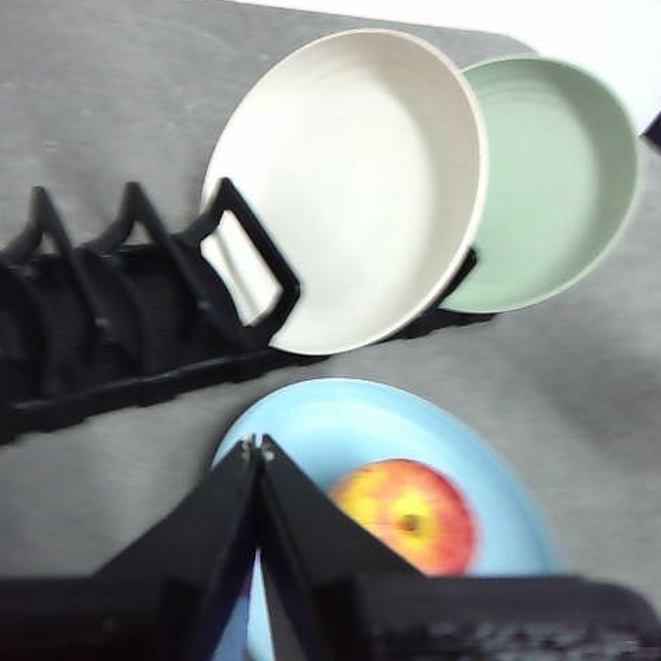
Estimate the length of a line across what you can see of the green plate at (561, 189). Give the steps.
Physical size ≈ 17.9 cm
Edge pixels: (536, 302), (557, 61)
Size in the image = √((557 - 536)² + (302 - 61)²) = 242 px
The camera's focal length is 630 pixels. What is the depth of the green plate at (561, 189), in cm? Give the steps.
Distance from the camera = focal length × physical size / size in the image = 630 × 17.9 / 242 = 46.6 cm
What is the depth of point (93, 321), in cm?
30.8
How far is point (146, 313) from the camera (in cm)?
39.1
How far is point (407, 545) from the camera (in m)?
0.308
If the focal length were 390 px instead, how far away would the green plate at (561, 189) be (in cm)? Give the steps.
Distance from the camera = focal length × physical size / size in the image = 390 × 17.9 / 242 = 28.8 cm
